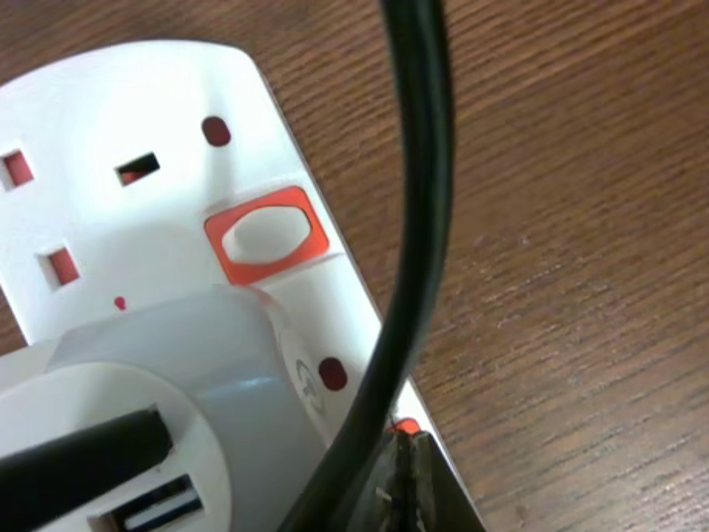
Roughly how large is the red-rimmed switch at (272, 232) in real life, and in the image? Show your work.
Physical span ~ 2.1 cm
Opposite edges: (216, 255), (315, 216)
Span in pixels = sqrt((315 - 216)**2 + (255 - 216)**2) = 106 px
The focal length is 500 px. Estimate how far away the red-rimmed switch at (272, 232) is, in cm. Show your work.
Depth = focal length * physical span / span in pixels = 500 * 2.1 / 106 = 9.9 cm
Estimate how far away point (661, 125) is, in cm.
12.8
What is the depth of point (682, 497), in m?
0.123
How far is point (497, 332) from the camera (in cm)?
12.5
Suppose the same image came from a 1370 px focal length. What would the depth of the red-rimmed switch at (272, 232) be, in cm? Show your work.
Depth = focal length * physical span / span in pixels = 1370 * 2.1 / 106 = 27.1 cm
